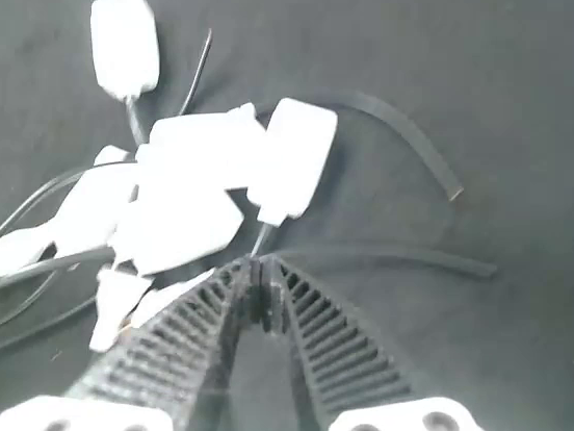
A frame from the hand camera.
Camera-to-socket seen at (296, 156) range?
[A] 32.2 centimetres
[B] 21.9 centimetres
[B]

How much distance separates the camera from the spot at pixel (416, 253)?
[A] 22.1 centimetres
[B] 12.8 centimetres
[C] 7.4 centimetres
[A]

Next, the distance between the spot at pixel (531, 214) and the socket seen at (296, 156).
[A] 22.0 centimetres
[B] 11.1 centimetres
[B]

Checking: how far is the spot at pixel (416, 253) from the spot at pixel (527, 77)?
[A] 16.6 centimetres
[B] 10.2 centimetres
[B]

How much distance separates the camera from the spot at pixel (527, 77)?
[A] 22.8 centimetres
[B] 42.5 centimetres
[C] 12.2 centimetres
[A]

